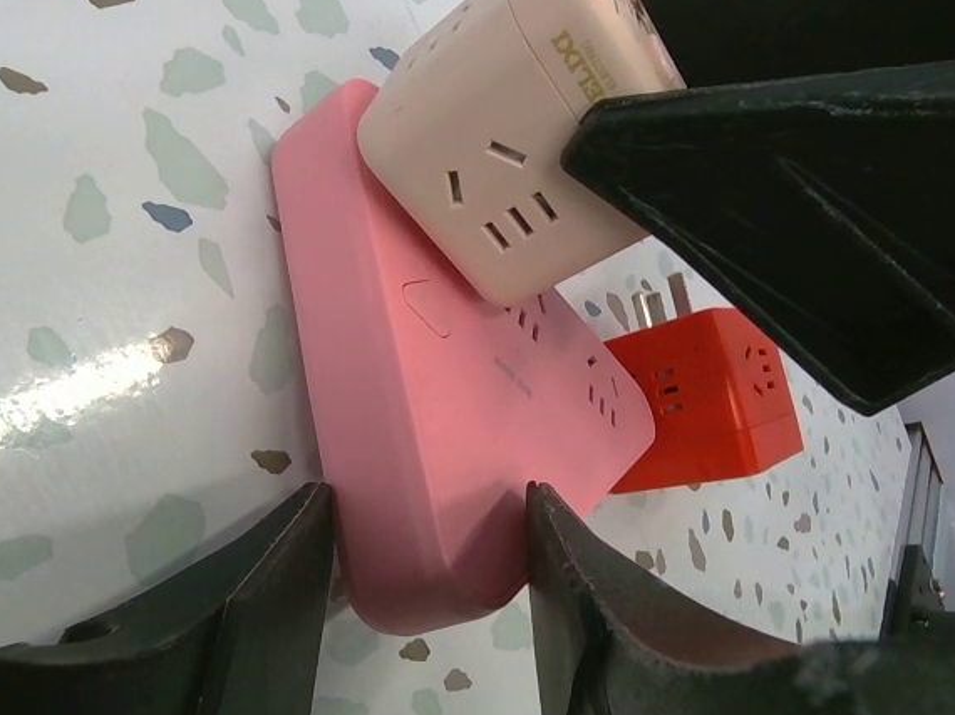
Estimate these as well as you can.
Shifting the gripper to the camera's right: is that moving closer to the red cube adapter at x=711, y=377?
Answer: Yes
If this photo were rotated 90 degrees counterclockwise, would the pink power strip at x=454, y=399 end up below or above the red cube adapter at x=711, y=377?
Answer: Below
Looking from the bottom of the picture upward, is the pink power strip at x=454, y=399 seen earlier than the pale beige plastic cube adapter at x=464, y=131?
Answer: Yes
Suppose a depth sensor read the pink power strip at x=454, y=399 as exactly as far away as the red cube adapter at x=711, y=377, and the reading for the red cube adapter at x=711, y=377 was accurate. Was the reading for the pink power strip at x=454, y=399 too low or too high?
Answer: Too high
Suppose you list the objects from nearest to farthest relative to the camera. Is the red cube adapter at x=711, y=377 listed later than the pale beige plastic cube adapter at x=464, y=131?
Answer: Yes
